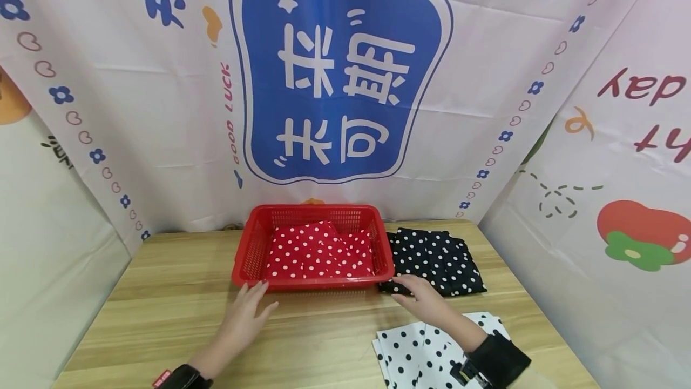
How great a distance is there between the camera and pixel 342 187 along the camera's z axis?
28.24 inches

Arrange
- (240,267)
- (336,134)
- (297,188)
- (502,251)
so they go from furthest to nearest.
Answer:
(502,251), (297,188), (336,134), (240,267)

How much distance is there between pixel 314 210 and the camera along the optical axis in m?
0.746

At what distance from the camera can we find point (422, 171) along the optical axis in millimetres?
735

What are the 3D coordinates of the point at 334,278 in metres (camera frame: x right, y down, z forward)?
(-0.045, 0.222, 0.620)

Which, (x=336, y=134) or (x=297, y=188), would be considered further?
(x=297, y=188)

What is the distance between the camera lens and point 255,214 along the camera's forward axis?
0.682 m

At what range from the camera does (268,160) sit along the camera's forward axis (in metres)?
0.609

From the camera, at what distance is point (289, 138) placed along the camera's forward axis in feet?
1.894

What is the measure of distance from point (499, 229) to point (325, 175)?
1.969 ft

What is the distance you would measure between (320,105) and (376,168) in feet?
0.856

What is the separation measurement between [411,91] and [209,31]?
15.36 inches

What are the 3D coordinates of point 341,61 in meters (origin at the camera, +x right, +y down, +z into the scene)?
(-0.024, -0.298, 0.523)

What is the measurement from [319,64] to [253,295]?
18.29 inches

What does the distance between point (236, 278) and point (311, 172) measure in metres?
0.312

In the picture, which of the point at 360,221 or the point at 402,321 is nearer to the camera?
the point at 402,321

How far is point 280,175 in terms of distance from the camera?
0.644 m

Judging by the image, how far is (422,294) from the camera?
1.458ft

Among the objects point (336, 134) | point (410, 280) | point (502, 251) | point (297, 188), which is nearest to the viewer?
point (410, 280)

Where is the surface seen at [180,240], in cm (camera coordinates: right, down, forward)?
(-48.0, 13.9, 72.0)

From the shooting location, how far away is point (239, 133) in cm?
55.3

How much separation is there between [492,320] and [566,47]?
680 millimetres

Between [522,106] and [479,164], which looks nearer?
[522,106]
